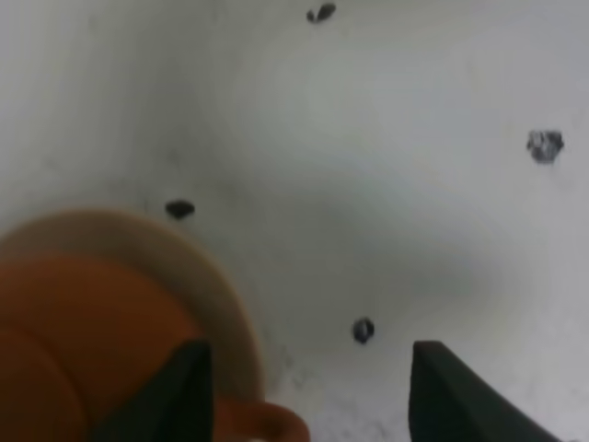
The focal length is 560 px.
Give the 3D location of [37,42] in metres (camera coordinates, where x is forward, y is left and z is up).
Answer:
(0.174, 0.079, 0.054)

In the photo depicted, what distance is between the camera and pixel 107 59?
6.69 inches

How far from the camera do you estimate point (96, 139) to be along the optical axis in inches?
6.74

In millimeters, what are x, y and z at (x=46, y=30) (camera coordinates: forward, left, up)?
(174, 76, 57)

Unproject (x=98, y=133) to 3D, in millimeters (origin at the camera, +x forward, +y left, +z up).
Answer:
(171, 60, 25)

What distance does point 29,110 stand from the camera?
0.176 metres

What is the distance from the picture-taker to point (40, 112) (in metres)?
0.175

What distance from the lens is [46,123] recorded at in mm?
175

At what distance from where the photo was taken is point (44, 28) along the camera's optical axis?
17.4 cm

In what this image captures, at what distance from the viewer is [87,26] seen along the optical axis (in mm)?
171

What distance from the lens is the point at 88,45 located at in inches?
6.72

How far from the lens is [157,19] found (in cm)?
16.8
